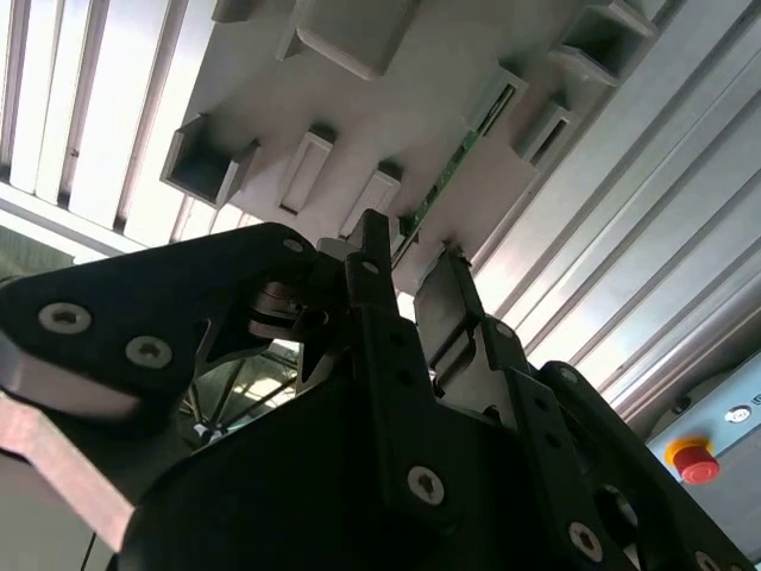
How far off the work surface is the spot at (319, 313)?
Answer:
Its height is 19.9 centimeters.
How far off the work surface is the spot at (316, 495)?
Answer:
Its height is 25.2 centimeters.
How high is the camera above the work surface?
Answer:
It's 29.2 centimeters up.
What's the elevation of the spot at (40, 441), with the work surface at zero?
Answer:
It's 24.9 centimeters up.
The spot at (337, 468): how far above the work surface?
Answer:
Its height is 24.7 centimeters.
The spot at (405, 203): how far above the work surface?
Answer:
It's 0.0 centimeters up.
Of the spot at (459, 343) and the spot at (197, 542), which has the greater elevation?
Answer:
The spot at (197, 542) is higher.
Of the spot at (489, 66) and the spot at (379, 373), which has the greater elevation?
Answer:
The spot at (379, 373) is higher.
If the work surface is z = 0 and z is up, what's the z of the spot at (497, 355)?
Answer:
Its height is 20.4 centimeters.
